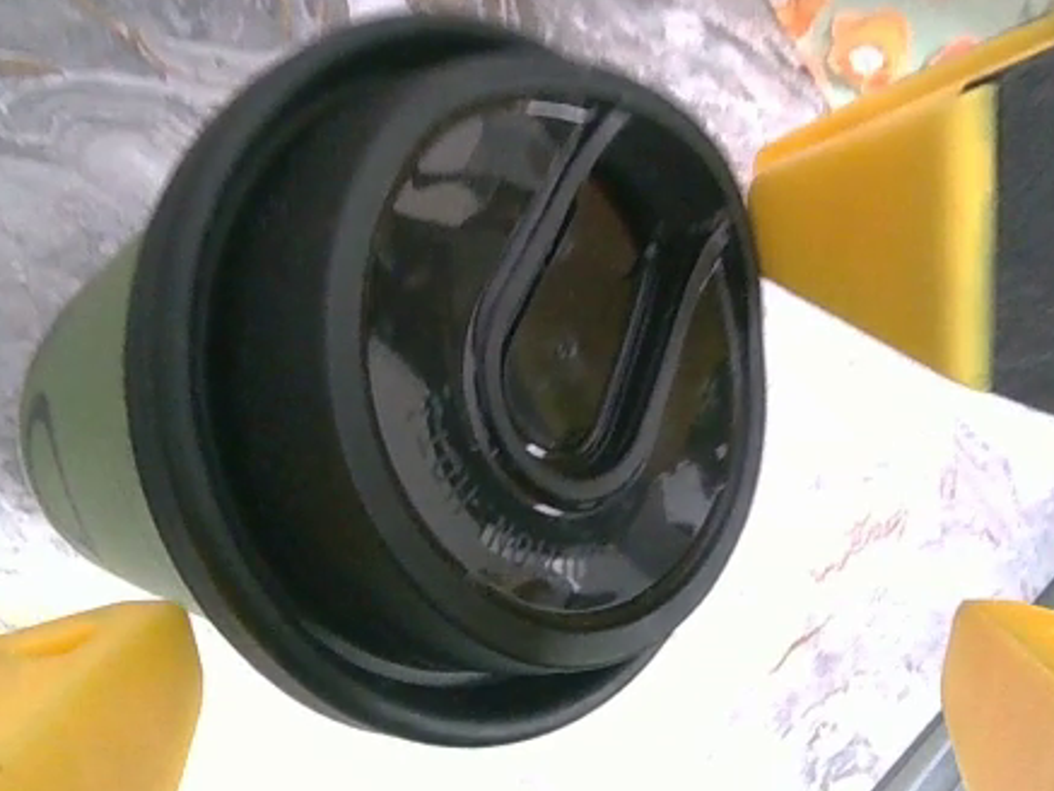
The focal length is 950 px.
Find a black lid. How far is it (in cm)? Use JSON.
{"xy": [478, 387], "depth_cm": 10.1}
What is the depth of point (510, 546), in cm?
9.8
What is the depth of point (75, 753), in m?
0.072
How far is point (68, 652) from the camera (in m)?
0.078
